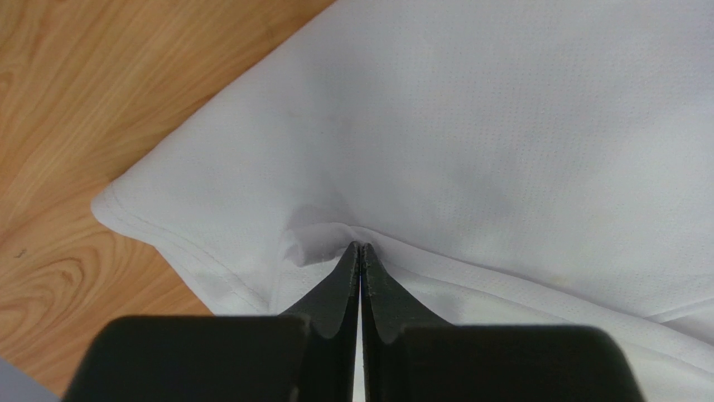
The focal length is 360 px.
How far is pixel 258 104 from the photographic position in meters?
0.129

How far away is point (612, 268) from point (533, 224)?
0.122 feet

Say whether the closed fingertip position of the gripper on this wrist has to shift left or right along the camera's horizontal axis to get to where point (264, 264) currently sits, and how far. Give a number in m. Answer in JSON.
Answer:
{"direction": "left", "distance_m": 0.044}

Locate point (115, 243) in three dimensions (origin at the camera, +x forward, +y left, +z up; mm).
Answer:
(185, 128, -20)

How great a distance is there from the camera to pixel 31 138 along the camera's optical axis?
160 millimetres

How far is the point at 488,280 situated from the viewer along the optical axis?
0.482ft

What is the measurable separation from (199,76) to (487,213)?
11.8cm

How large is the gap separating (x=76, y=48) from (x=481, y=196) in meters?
0.161

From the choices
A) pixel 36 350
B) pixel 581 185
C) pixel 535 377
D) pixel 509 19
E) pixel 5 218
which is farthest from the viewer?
pixel 36 350

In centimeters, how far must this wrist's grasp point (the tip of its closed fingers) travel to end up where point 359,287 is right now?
3.9

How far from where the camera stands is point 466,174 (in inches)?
5.10

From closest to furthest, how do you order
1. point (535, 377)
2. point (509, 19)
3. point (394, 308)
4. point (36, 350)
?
1. point (535, 377)
2. point (394, 308)
3. point (509, 19)
4. point (36, 350)

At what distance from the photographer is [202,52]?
127 millimetres

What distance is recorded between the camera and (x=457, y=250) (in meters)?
0.145

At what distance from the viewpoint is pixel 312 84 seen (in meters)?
0.123

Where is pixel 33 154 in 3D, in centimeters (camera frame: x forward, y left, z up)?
(16.4, 15.1, 2.3)

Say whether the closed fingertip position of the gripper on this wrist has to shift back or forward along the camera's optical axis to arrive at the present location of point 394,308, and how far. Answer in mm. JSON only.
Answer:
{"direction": "back", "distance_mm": 68}

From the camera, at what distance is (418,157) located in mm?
130

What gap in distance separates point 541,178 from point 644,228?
4.3 cm

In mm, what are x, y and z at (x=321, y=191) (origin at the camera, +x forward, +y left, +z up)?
(144, 16, 5)

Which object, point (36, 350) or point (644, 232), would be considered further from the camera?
point (36, 350)

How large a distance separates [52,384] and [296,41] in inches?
13.02

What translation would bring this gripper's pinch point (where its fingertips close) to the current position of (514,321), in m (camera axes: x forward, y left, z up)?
(0.004, -0.065, -0.031)

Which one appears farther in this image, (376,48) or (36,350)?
(36,350)

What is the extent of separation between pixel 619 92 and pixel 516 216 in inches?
1.98

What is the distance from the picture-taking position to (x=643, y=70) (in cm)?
10.6

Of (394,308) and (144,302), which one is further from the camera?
(144,302)
